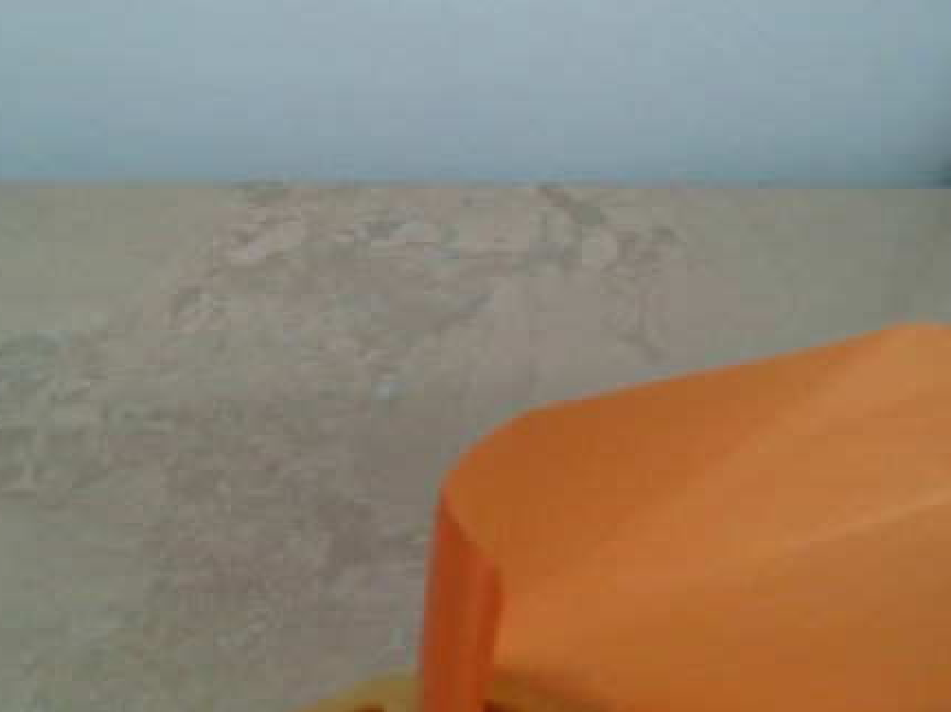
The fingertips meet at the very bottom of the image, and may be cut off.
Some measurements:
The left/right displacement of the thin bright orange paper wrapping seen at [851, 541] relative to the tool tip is 4 cm to the right.
